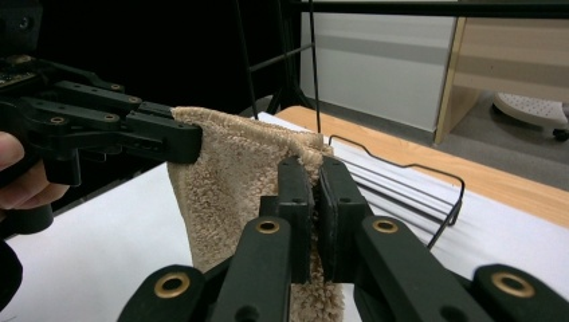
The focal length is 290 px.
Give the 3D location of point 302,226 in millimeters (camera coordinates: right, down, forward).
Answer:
(5, 17, 77)

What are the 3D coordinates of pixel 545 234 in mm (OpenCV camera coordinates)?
(287, 81, 318)

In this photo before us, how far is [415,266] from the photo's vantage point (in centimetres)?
5.5

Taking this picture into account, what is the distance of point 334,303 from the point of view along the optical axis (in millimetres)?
95

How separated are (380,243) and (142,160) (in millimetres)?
1682

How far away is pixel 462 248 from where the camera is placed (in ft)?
1.04

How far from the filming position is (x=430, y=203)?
1.231 feet

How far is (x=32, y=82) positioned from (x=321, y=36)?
65.03 inches

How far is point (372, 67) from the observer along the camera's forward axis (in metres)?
1.51

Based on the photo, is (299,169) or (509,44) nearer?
(299,169)

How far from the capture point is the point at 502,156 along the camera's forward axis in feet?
4.44

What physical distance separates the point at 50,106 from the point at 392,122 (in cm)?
162.2

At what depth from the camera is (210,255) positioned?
172mm

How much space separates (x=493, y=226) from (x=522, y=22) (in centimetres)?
111.5

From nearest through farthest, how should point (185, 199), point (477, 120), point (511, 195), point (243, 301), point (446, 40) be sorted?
point (243, 301)
point (185, 199)
point (511, 195)
point (446, 40)
point (477, 120)

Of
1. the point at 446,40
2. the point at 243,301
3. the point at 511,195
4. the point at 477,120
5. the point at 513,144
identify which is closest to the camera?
the point at 243,301

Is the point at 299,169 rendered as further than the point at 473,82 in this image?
No

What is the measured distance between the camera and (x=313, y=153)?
4.73 inches

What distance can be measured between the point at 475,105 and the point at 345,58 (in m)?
0.87

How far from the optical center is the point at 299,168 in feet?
0.34

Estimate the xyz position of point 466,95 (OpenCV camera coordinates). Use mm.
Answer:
(969, -345, 1540)

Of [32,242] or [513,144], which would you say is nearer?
[32,242]

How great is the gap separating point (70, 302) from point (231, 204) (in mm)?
291
